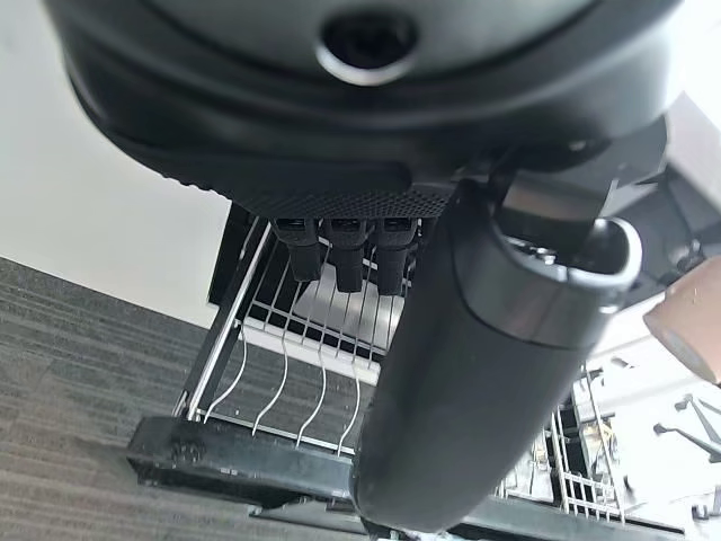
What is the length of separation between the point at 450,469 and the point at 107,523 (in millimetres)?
690

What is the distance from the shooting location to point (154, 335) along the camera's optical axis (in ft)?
2.141

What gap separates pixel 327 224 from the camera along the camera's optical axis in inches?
4.93

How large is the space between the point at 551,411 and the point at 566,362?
0.014m

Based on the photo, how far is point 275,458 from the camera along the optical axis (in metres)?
0.209

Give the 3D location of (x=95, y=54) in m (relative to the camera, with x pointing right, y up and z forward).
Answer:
(-0.039, 0.032, 0.046)

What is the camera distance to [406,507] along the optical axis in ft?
0.283

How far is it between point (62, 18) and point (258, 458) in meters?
0.215

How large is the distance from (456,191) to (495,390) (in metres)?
0.039

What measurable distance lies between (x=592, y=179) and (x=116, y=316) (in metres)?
0.781

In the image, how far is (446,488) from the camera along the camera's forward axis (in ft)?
0.261

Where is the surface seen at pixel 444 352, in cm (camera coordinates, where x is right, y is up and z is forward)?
(1.3, -1.3, 6.6)

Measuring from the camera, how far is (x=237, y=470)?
0.197 m

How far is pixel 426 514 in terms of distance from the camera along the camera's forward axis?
8.6cm

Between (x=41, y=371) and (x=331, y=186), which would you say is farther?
(x=41, y=371)

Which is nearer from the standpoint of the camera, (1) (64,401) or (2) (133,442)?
(2) (133,442)

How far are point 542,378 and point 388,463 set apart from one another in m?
0.043

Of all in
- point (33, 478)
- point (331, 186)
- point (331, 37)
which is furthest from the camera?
point (33, 478)

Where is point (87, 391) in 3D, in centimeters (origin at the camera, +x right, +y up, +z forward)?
(-48.2, -18.0, 56.9)

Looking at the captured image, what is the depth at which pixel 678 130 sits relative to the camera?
332mm

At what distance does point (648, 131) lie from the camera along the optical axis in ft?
0.175

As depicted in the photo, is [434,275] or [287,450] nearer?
[434,275]

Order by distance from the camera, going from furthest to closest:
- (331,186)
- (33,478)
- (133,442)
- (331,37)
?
(33,478)
(133,442)
(331,186)
(331,37)
